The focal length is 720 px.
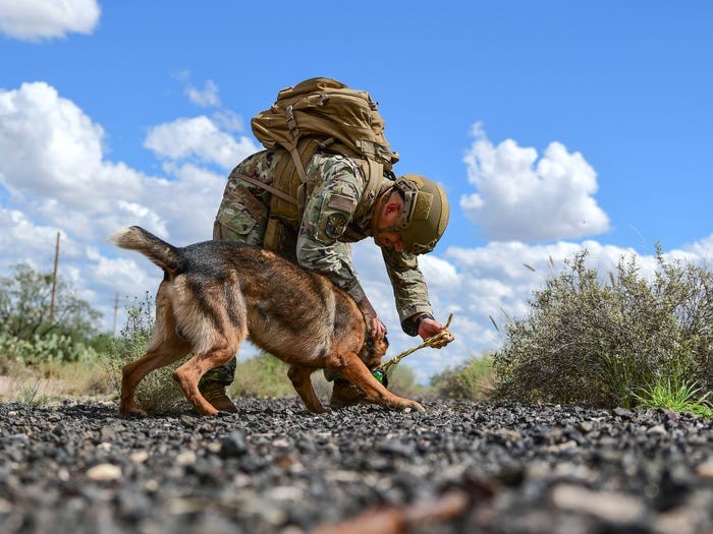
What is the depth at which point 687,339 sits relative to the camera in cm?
744

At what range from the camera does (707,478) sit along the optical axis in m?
2.77

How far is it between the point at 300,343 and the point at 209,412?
1032mm

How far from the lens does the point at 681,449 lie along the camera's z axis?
12.1 ft

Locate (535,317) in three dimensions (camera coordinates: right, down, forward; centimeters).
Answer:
(210, 60, 849)

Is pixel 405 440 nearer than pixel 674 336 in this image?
Yes

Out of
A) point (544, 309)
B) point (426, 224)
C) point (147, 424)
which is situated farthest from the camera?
point (544, 309)

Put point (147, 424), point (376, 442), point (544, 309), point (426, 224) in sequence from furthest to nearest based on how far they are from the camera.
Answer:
point (544, 309) → point (426, 224) → point (147, 424) → point (376, 442)

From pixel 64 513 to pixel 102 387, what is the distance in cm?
1019

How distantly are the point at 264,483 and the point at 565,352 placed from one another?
5429 mm

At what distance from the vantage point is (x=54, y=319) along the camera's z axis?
61.3 ft

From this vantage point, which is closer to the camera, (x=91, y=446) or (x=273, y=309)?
(x=91, y=446)

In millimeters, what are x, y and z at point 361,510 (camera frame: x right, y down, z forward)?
(15, 796, 2361)

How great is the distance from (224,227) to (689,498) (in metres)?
5.94

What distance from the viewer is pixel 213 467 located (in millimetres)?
3186

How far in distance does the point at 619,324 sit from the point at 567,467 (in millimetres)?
4561

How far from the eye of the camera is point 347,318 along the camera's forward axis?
693 cm

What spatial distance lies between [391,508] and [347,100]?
570cm

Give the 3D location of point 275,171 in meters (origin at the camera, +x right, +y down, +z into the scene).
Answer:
(-0.84, -1.00, 7.52)

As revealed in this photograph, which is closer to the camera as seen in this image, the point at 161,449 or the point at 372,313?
the point at 161,449

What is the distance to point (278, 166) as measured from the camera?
752 centimetres

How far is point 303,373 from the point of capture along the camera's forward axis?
735 cm

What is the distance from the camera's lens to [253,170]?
25.2 feet
